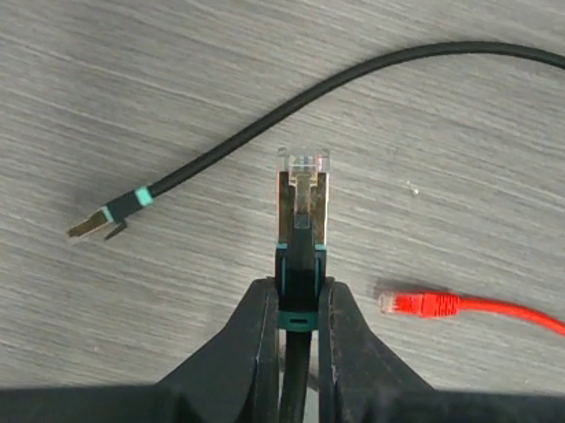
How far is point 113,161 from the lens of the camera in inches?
11.91

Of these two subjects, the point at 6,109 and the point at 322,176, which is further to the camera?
the point at 6,109

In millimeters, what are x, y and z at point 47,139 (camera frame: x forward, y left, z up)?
(299, 116, 36)

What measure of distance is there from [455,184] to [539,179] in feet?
0.159

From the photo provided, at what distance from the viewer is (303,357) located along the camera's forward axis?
5.52 inches

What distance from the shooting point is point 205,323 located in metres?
0.313

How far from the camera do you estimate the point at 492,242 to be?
0.324 meters

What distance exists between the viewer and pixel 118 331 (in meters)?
0.310

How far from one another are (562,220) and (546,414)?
0.327 metres

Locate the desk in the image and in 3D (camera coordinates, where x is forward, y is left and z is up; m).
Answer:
[39, 40], at (0.294, 0.119, 0.083)

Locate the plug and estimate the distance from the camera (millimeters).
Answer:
(301,194), 135 millimeters

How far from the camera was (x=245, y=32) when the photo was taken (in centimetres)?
30.3

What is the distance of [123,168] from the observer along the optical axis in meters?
0.303

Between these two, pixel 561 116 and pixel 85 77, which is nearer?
pixel 85 77

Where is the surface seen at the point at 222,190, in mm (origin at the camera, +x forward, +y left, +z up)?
(308, 31, 11)

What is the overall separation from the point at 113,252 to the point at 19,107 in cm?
8.4

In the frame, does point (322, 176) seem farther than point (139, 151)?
No

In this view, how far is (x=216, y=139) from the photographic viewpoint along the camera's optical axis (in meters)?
0.306

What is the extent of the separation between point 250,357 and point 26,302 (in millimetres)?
246
